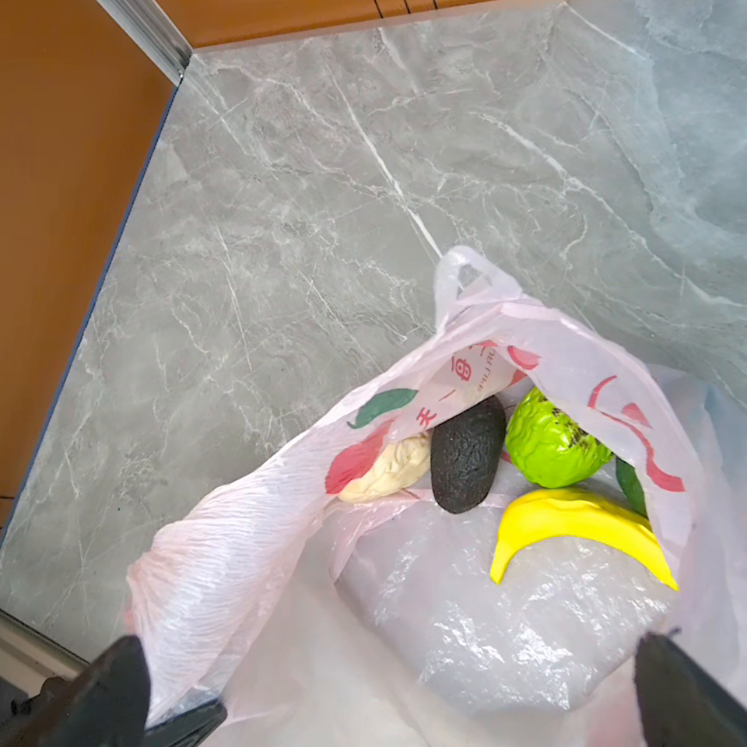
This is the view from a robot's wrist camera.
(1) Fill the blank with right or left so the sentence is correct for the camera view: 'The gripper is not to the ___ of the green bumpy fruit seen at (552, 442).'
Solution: right
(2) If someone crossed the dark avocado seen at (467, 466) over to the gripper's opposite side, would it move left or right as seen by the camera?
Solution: left
